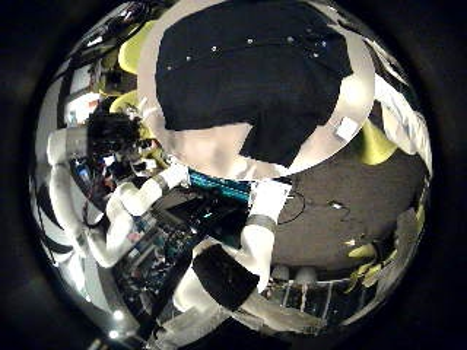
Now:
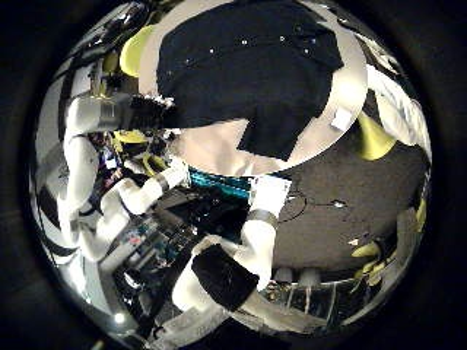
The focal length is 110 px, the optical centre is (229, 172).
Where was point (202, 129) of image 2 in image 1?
[201, 131]
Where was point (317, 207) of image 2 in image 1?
[315, 208]
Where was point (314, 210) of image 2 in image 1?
[313, 211]
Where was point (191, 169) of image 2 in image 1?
[191, 170]
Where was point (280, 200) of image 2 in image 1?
[280, 205]
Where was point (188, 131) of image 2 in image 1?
[187, 133]
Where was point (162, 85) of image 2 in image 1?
[161, 83]
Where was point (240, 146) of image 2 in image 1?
[240, 151]
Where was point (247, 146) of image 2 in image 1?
[248, 152]
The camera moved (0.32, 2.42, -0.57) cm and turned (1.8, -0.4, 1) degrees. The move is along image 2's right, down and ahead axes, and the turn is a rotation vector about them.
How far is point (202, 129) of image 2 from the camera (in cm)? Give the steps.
Match in image 1: (201, 131)
Lens distortion: small
Corrected for the turn = (201, 131) rotated by (-1.8, 0.4, -1) degrees = (201, 135)
Parallax in y = 135 - 129 = 6 px, too small to triangulate
Depth ≈ 33.6 cm
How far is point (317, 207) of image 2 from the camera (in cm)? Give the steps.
Match in image 1: (315, 208)
Lens distortion: too large to triangulate
Depth ≈ 101.2 cm
